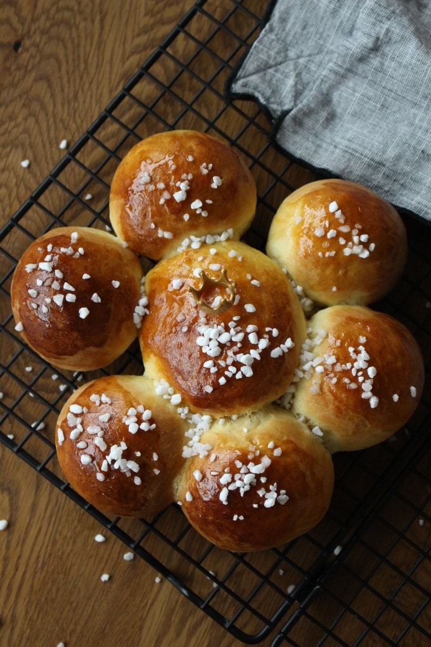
Of the surface at <2, 176> and the cluster of buns, the one nearer the lens is the cluster of buns.
The golden brown bun located at <222, 333> is at a depth of 0.483 m.
The distance from the camera to the surface at <377, 398> is 0.493 m.
As the crow flies, the golden brown bun located at <222, 333> to the cluster of buns located at <222, 341> is 0.004 m.
The surface at <207, 259> lies at roughly 0.502 m from the camera.
The surface at <207, 259> lies at a distance from the surface at <2, 176> of about 0.154 m.
The surface at <130, 254> sits 0.520 m from the camera.
Taking depth into account, the surface at <130, 254> and the surface at <377, 398> are 0.156 m apart.
